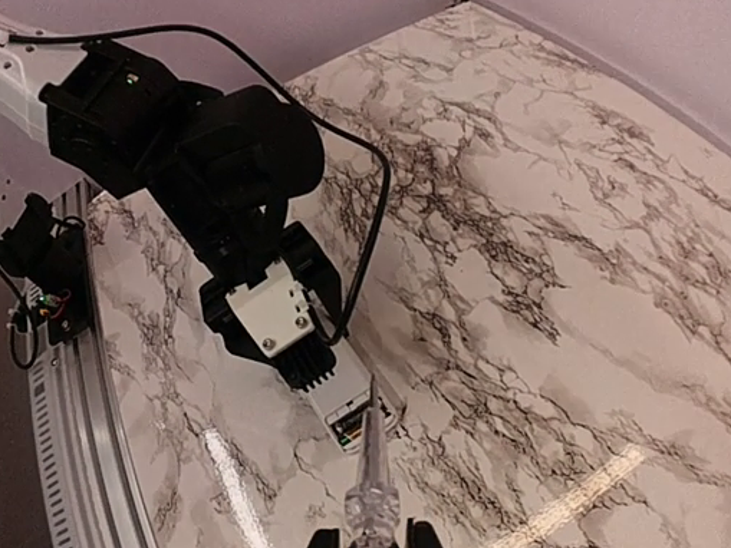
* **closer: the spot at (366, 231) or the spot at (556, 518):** the spot at (556, 518)
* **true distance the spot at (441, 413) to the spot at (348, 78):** 0.498 m
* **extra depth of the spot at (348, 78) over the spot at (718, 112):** 0.209 m
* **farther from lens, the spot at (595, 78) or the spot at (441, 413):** the spot at (595, 78)
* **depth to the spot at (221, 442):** 0.403 m
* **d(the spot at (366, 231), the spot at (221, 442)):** 0.247 m
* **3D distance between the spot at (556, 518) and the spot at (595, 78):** 0.526 m
